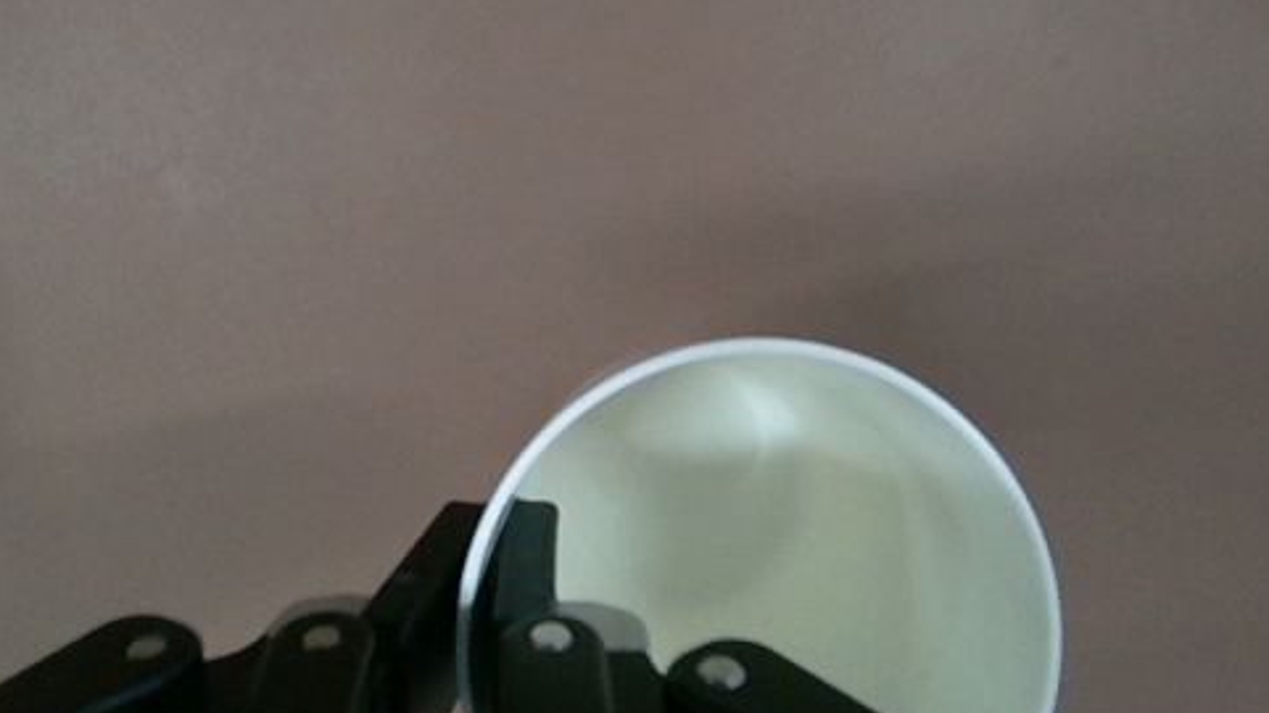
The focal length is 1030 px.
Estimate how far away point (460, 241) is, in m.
0.389
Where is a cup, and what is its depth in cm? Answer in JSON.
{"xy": [784, 495], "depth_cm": 20.4}
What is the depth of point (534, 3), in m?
0.386
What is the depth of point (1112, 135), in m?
0.395
